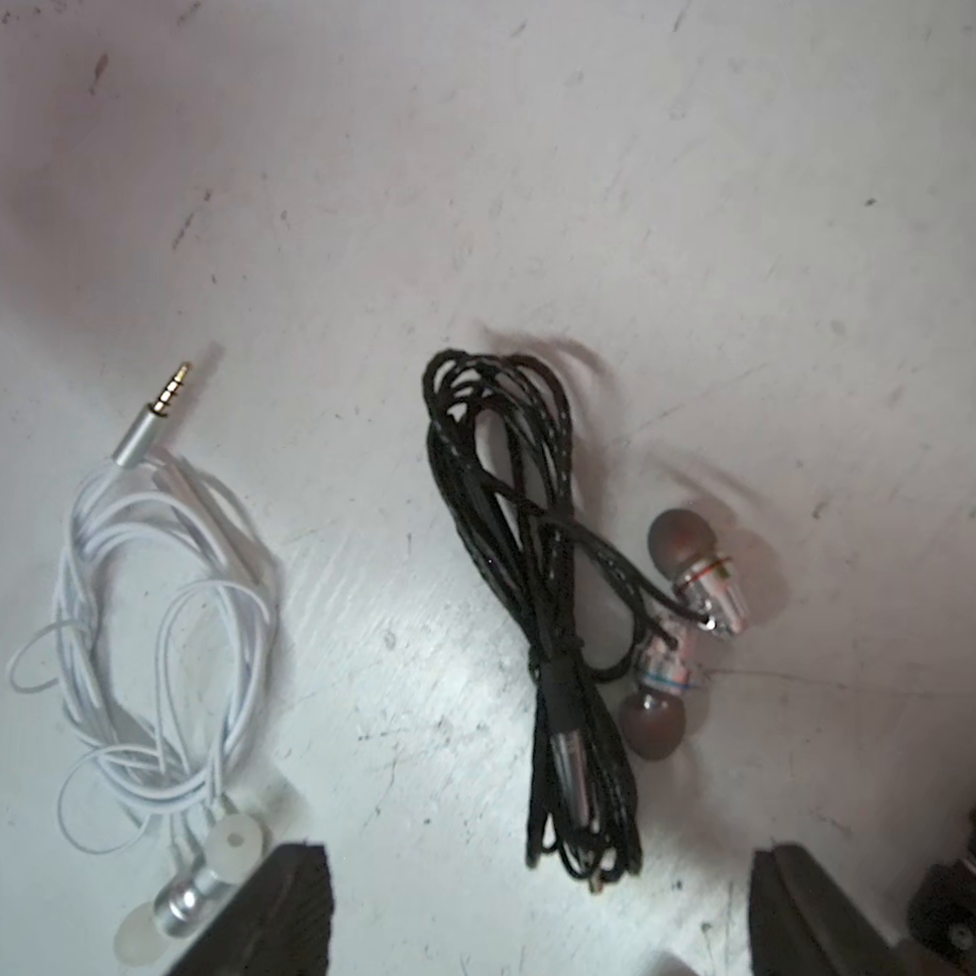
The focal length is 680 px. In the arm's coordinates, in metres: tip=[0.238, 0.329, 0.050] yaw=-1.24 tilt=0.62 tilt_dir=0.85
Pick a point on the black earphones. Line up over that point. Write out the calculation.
Black earphones: at (550, 577)
Going straight down, the gripper lands at: (609, 811)
Error right in the image ~ -0.011 m
Error up in the image ~ 0.040 m
Image right, in the arm's axes = (cos(yaw), sin(yaw)) = (cos(-1.24), sin(-1.24)) = (0.325, -0.946)
Image up, in the arm's axes = (-sin(yaw), cos(yaw)) = (0.946, 0.325)
Move = error right * image right + error up * image up = -0.011 * (0.325, -0.946) + 0.040 * (0.946, 0.325) = (0.034, 0.023) m
Goal = tip + move = (0.238, 0.329) + (0.034, 0.023) = (0.272, 0.352) m
Distance to move = sqrt(0.034**2 + 0.023**2) = 0.041 m
Lined up to begin with (within 0.02 m)? 0.041 >= 0.02, so no
